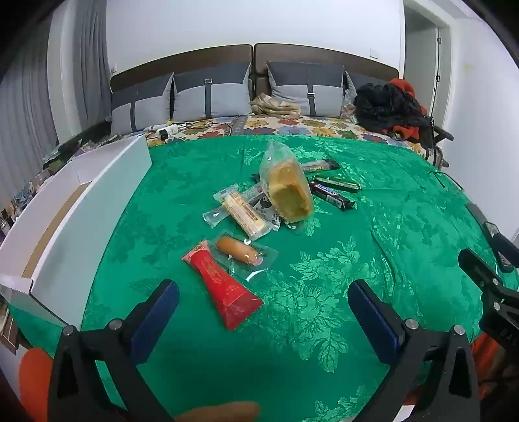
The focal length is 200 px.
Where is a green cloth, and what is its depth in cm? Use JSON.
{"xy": [324, 325], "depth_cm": 19.2}
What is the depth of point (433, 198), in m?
0.377
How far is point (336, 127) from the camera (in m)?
1.027
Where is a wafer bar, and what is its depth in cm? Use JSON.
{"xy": [242, 213], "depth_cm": 29.6}
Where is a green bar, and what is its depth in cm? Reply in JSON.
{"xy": [337, 183], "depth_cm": 37.9}
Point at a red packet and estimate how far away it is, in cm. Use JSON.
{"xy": [224, 286], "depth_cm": 19.8}
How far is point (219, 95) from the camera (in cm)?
111.8
